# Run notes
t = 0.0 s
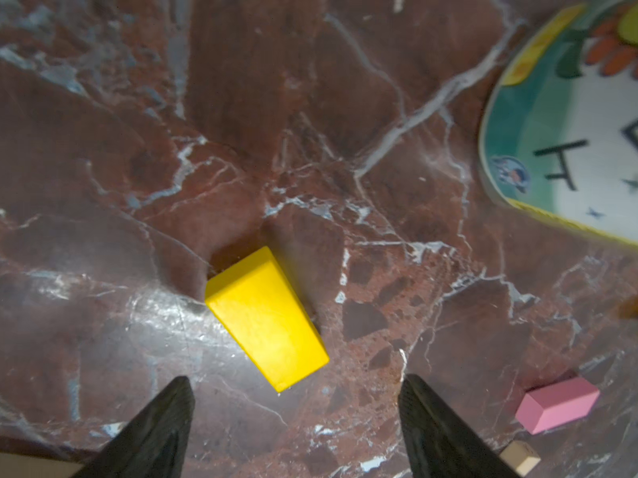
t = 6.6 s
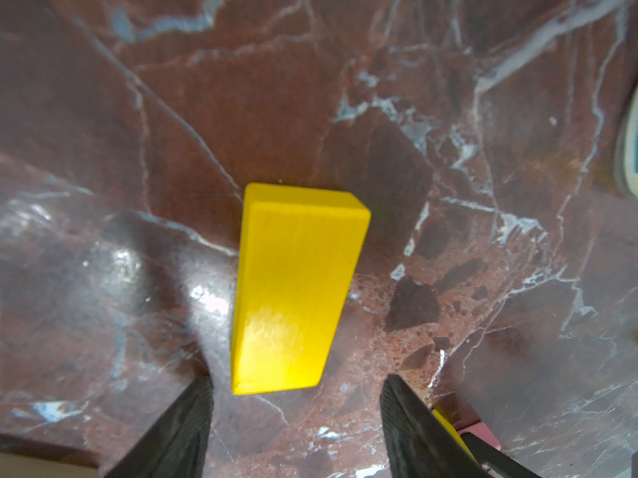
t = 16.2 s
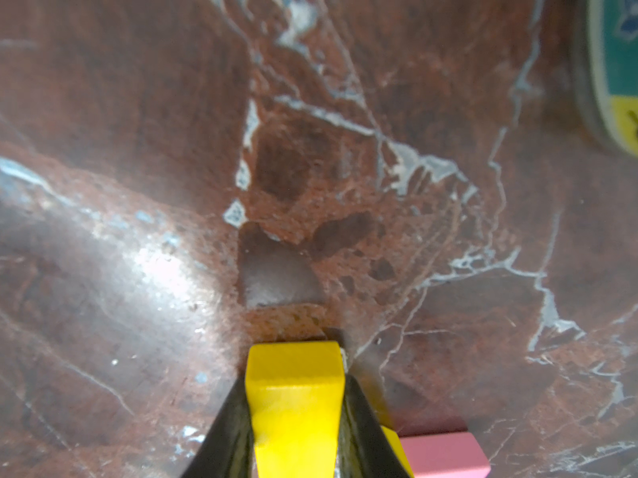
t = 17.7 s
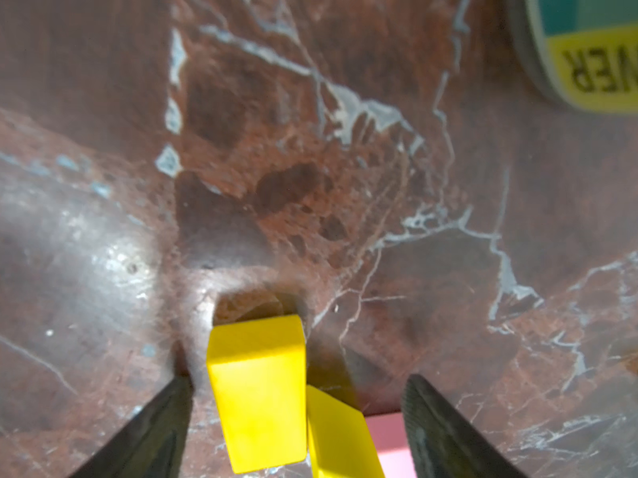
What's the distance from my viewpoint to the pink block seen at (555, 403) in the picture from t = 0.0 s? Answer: 22.7 cm
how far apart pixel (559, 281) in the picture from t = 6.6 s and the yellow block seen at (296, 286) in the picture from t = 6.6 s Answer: 13.3 cm
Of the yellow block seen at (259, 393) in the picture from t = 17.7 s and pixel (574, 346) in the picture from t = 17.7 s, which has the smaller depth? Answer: the yellow block seen at (259, 393) in the picture from t = 17.7 s
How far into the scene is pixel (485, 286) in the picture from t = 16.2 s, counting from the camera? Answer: 9.4 cm
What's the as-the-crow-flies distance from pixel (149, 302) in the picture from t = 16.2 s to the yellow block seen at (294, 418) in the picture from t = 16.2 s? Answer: 5.6 cm
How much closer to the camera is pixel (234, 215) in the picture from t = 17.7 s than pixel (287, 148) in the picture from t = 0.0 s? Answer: 2.7 cm
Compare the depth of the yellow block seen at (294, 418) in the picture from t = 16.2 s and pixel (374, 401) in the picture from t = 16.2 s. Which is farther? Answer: pixel (374, 401) in the picture from t = 16.2 s
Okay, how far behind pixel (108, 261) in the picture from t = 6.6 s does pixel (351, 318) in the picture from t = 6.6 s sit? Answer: 3.8 cm
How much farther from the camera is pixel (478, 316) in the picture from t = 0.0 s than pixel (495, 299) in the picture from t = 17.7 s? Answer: 6.4 cm
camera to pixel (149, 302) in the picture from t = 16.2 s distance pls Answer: 7.2 cm
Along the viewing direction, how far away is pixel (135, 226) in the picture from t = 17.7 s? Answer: 6.5 cm
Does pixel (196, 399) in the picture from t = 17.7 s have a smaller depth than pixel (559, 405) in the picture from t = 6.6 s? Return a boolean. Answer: true
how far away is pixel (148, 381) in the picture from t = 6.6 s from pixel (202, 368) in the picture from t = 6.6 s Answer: 1.8 cm
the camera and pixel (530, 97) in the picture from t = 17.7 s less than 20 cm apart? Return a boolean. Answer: true
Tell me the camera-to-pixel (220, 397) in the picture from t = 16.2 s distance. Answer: 9.6 cm
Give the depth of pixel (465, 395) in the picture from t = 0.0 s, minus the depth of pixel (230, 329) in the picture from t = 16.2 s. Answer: 12.4 cm
